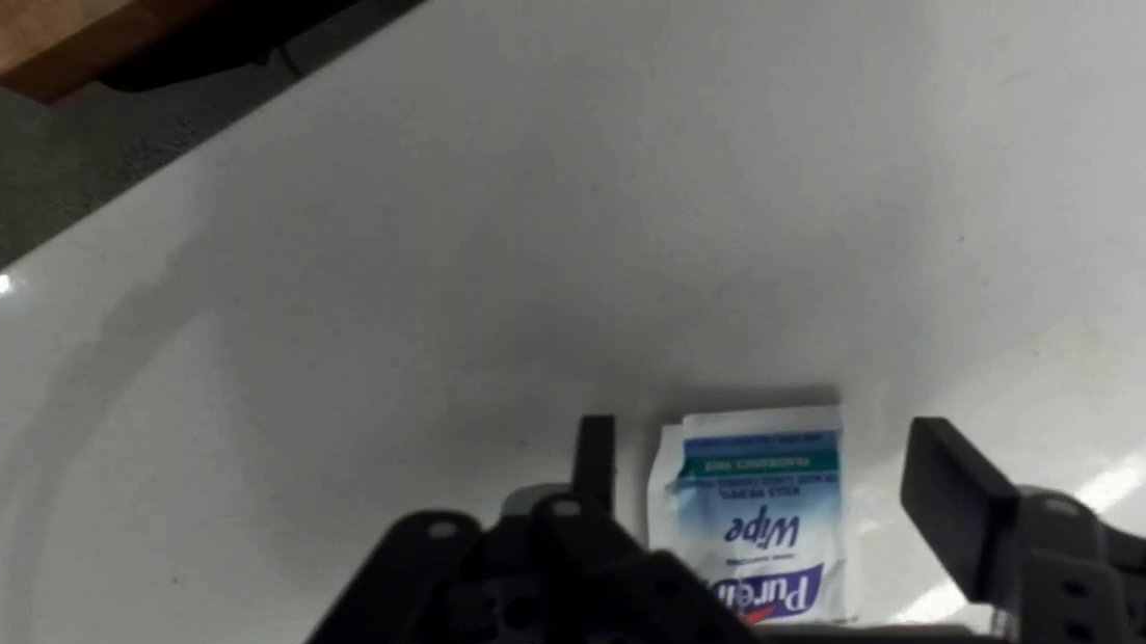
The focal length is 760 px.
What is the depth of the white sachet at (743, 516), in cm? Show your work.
Physical span ≈ 4.4 cm
Opposite edges: (649, 519), (843, 513)
Span in pixels = sqrt((843 - 649)^2 + (519 - 513)^2) = 194 px
Distance from the camera = focal length * physical span / span in pixels = 760 * 4.4 / 194 = 17.2 cm
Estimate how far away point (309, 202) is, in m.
0.17
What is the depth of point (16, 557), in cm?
17.0
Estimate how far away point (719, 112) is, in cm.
17.5
